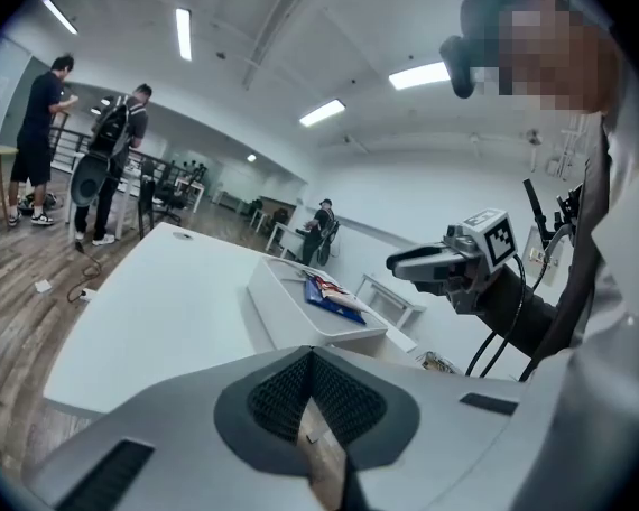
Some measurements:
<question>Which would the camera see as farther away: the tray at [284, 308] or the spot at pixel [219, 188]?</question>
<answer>Probably the spot at pixel [219, 188].</answer>
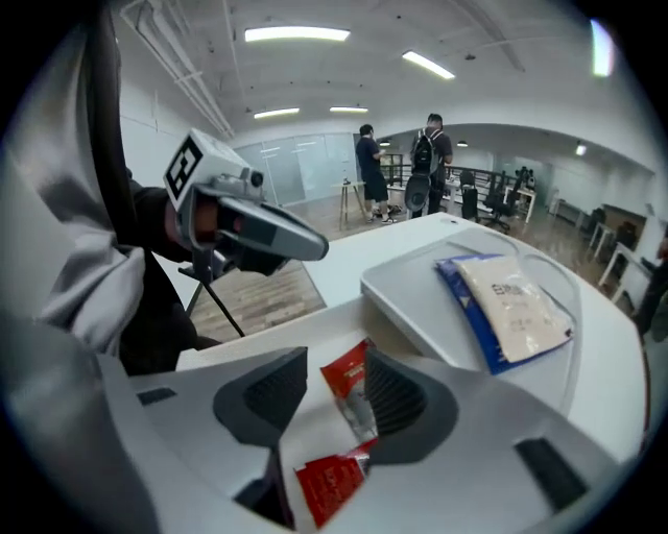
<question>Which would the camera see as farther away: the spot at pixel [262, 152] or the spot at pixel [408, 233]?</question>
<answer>Probably the spot at pixel [262, 152].</answer>
